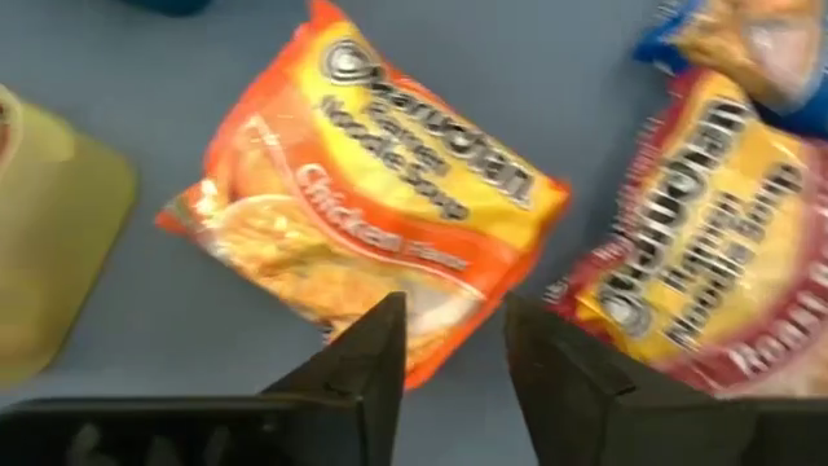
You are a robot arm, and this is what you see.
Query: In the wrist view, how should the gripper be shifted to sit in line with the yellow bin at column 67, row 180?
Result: Just 14.2 cm to the left and 2.2 cm up.
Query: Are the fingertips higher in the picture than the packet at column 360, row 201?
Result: No.
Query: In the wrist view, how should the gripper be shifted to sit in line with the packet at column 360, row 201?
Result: Just 3.1 cm to the left and 1.6 cm up.
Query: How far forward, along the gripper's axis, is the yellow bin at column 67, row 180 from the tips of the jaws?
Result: That'd be 5.7 cm.
